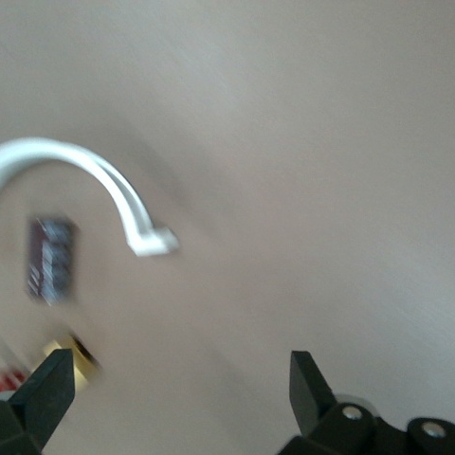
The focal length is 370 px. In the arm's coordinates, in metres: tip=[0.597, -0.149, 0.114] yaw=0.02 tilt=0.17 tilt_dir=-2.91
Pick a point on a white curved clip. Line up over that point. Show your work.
White curved clip: at (36, 151)
Where the gripper would land: (217, 293)
Offset right in the image ≈ -0.135 m
Offset up in the image ≈ 0.111 m
Image right, in the arm's axes = (cos(yaw), sin(yaw)) = (cos(0.02), sin(0.02)) = (1.000, 0.020)
Image up, in the arm's axes = (-sin(yaw), cos(yaw)) = (-0.020, 1.000)
Move = offset right × image right + offset up × image up = -0.135 × (1.000, 0.020) + 0.111 × (-0.020, 1.000) = (-0.137, 0.108) m
Goal = tip + move = (0.597, -0.149) + (-0.137, 0.108) = (0.460, -0.041) m
Distance to move = √((-0.137)² + 0.108²) = 0.174 m
Lined up before the move (within 0.02 m)? 0.174 ≥ 0.02, so no
